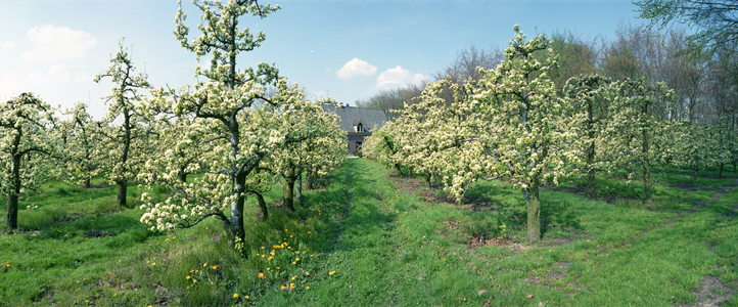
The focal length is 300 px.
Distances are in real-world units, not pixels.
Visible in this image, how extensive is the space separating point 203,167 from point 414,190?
16822mm

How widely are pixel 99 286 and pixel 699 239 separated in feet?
63.4

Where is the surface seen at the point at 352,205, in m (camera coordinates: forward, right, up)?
(18.59, -1.05, -3.21)

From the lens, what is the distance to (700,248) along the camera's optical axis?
376 inches

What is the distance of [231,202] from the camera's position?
9500 mm

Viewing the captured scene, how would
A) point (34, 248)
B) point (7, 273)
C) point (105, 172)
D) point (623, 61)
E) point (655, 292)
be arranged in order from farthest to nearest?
1. point (623, 61)
2. point (105, 172)
3. point (34, 248)
4. point (7, 273)
5. point (655, 292)

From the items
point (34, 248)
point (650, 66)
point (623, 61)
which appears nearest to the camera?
point (34, 248)

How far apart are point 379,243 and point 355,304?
14.6 feet

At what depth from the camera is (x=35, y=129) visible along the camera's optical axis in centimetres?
1377

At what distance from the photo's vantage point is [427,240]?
12.4 meters

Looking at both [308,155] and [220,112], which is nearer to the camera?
[220,112]

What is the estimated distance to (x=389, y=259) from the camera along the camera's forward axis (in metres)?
10.8

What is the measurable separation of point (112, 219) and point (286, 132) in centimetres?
1155

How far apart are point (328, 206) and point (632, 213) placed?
1563 cm

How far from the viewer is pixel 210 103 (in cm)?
862

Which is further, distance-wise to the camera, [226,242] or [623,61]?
[623,61]

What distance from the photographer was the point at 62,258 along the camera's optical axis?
10.2m

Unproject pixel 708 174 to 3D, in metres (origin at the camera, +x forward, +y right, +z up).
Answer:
(31.77, 36.16, -2.23)

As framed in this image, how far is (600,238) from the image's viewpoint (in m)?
11.6

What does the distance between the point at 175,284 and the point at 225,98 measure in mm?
5462

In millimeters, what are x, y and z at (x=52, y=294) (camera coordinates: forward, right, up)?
(8109, -8592, -3817)

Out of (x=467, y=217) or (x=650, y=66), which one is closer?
(x=467, y=217)

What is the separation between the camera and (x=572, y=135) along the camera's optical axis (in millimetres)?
10305
